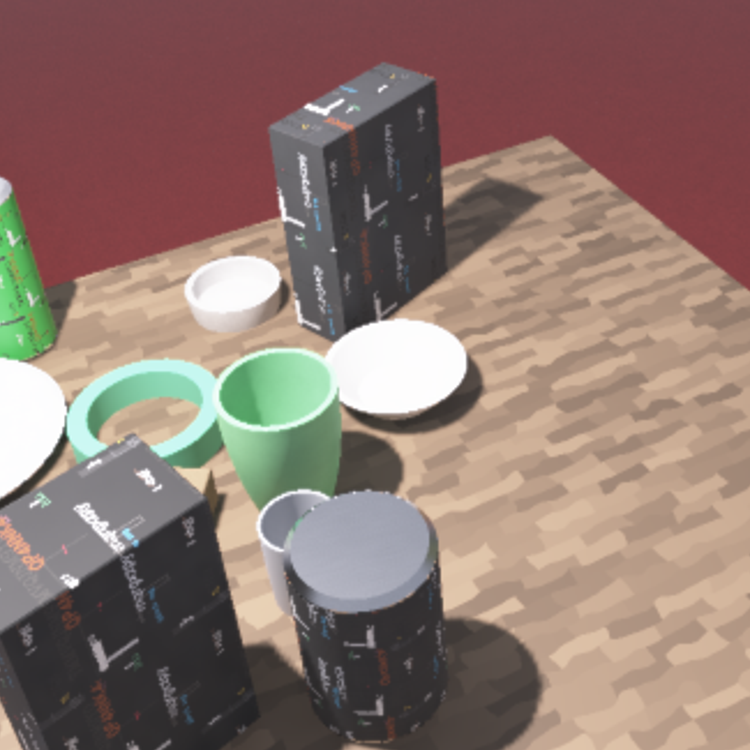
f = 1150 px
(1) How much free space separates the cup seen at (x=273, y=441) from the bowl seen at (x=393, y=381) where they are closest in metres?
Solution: 0.033
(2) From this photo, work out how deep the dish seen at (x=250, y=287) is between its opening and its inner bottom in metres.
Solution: 0.016
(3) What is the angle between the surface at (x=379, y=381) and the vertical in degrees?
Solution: 89
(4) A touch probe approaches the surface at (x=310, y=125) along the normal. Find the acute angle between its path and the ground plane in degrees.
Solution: 89
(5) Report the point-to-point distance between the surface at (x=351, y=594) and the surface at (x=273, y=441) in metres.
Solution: 0.145
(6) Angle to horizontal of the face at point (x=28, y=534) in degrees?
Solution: 0
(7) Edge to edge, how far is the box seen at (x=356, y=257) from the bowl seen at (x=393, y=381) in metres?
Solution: 0.012
